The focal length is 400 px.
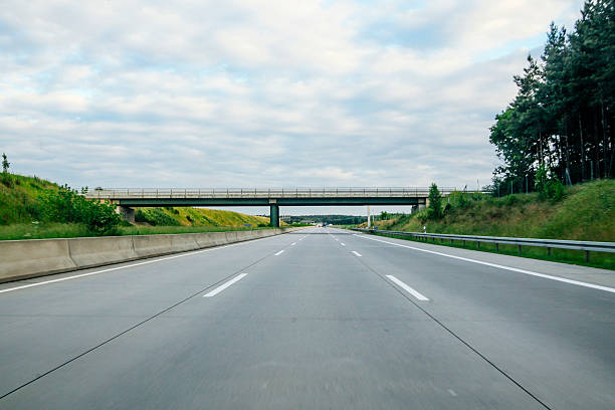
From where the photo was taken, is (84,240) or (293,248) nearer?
(84,240)

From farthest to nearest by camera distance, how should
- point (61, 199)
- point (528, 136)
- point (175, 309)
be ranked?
point (528, 136) → point (61, 199) → point (175, 309)

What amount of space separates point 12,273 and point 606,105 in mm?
39016

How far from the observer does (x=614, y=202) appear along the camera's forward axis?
1969 centimetres

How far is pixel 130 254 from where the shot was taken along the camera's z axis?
13227 millimetres

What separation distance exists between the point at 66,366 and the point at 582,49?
38794 mm

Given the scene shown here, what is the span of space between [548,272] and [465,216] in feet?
102

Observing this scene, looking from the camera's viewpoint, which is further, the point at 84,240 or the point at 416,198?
the point at 416,198

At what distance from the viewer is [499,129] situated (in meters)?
53.6

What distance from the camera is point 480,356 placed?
12.2 feet

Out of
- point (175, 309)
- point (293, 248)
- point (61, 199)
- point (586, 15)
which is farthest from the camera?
point (586, 15)

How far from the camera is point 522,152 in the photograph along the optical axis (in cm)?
5178

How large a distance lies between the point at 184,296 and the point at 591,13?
3983 centimetres

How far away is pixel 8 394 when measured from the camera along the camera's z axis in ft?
9.43

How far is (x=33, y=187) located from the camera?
109ft

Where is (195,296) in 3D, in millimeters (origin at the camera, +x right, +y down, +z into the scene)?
(-1887, 1549, 6734)

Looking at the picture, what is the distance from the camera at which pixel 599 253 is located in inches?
556

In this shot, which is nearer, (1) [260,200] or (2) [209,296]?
(2) [209,296]

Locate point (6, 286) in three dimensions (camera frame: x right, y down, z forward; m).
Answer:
(-5.76, 1.57, 7.64)

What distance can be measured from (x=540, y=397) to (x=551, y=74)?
127 feet

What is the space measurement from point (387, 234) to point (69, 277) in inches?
1652

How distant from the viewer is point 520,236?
24.5 m

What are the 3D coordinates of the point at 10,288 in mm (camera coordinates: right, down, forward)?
(-5504, 1555, 7410)
